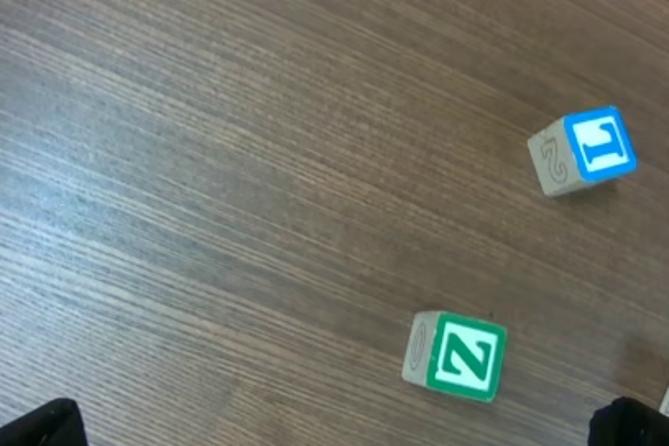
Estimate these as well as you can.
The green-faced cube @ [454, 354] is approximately 3.8 cm in width.
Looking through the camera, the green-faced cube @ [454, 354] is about 20.8 cm away.
